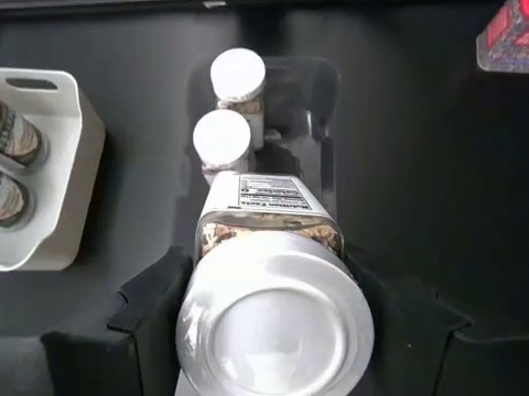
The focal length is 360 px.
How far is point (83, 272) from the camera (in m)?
0.374
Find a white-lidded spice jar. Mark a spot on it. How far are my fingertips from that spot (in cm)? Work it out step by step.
Where the fingertips would meet: pixel (263, 263), depth ≈ 11.0 cm
White-lidded spice jar: pixel (238, 69), depth ≈ 29.6 cm
Ahead = object depth - fingertip depth = 29.6 - 11.0 = 18.6 cm
Right of the fingertips ≈ -0.3 cm
Down from the fingertips ≈ -12.8 cm
Total distance = sqrt(ahead^2 + right^2 + down^2) = sqrt(18.6^2 + (-0.3)^2 + (-12.8)^2) = 22.6 cm
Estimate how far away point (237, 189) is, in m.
0.119
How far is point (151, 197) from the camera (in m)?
0.390
